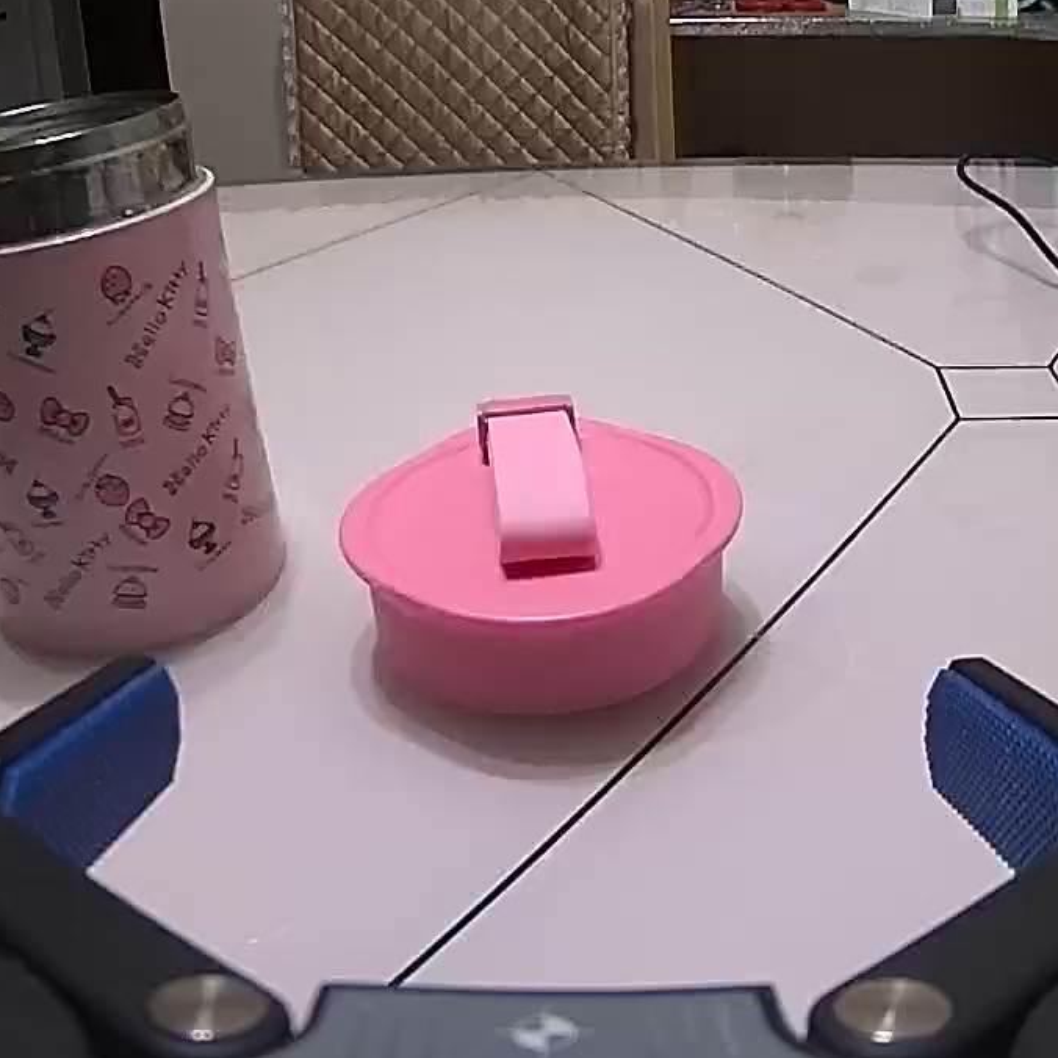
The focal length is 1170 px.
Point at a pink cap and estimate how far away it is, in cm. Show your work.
Location: (540, 557)
Endpoints: (345, 554), (722, 554)
Size in pixels = 722 − 345 = 377 px
True size ≈ 8.0 cm
Distance from the camera = focal length × true size / size in pixels = 1170 × 8.0 / 377 = 24.8 cm
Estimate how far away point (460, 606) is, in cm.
22.6
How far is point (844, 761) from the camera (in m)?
0.224
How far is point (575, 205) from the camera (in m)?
0.638
